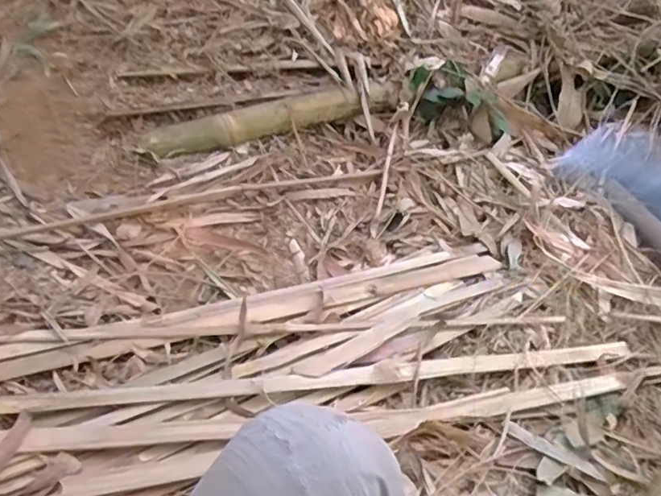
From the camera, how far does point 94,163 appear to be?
98.3 cm

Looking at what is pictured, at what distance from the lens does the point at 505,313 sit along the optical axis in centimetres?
93.8

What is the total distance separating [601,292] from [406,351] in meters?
0.410

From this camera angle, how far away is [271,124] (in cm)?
109.6

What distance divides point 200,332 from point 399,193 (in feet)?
1.649

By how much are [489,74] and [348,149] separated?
370mm

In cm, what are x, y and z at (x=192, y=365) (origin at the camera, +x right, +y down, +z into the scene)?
(-19.3, 16.6, 77.8)

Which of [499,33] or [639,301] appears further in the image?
[499,33]

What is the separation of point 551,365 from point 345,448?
0.625m

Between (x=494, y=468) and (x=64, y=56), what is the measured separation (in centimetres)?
98.7

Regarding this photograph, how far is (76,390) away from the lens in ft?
2.392

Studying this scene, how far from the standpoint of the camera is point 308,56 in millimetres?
1135

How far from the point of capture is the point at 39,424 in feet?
2.187

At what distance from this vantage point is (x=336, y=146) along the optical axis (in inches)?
45.36

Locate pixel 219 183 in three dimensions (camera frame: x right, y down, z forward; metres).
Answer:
(-0.206, -0.119, 1.031)

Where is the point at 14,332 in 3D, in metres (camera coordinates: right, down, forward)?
(-0.425, 0.113, 0.753)

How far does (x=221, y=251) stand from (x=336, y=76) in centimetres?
45.1

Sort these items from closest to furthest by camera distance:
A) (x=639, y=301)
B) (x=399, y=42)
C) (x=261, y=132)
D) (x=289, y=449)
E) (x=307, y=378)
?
(x=289, y=449) → (x=307, y=378) → (x=639, y=301) → (x=261, y=132) → (x=399, y=42)

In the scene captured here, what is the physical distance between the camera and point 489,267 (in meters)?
1.023

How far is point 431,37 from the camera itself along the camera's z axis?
4.057 ft

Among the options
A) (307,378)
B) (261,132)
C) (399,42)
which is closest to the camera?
(307,378)

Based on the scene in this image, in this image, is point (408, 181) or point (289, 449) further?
point (408, 181)

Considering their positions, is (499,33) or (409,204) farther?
(499,33)
